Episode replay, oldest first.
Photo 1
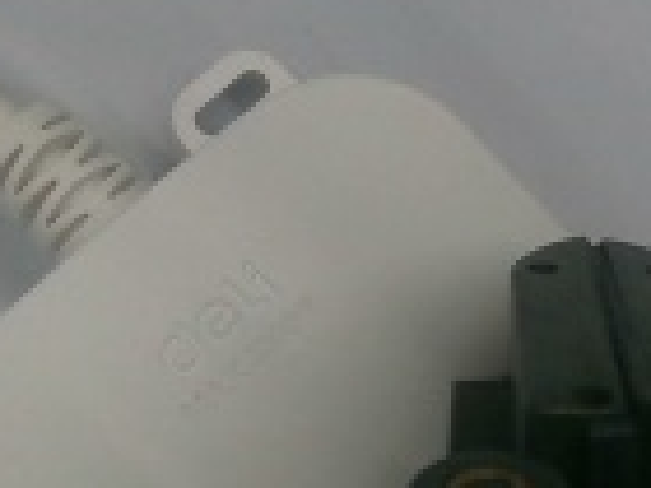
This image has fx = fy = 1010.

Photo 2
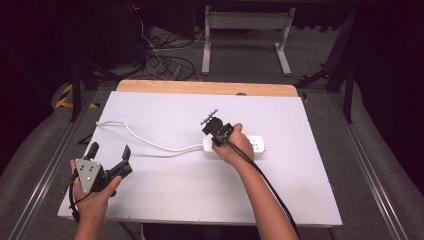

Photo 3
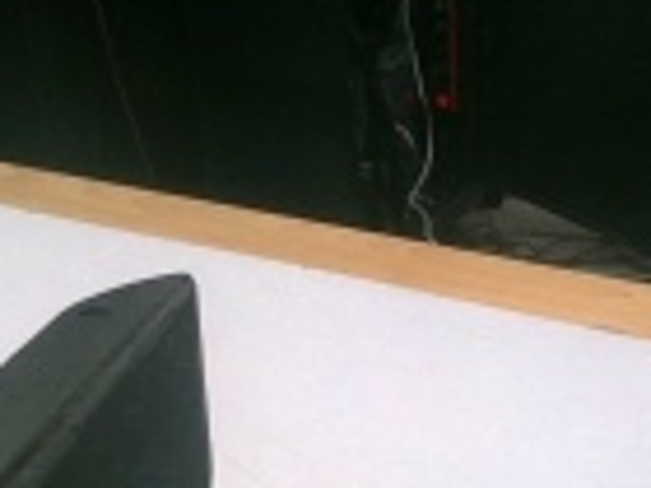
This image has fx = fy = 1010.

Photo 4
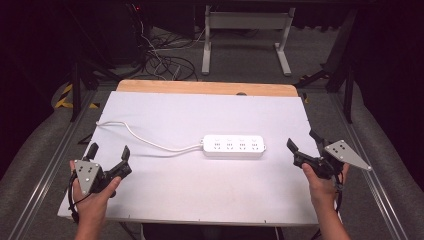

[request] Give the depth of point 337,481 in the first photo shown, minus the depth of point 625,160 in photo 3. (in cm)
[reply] -214.4 centimeters.
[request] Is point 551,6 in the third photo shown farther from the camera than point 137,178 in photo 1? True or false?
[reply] True.
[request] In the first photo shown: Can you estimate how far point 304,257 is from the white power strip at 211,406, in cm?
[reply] 1.8 centimeters.
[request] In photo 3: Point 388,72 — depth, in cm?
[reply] 222.7 centimeters.
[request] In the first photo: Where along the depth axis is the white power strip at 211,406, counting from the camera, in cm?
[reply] 10.6 centimeters.
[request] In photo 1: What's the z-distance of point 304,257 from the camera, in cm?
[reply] 11.1 centimeters.
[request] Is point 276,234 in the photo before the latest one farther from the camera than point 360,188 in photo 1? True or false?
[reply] True.
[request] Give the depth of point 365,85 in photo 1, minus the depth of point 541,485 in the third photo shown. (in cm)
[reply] -23.8 centimeters.
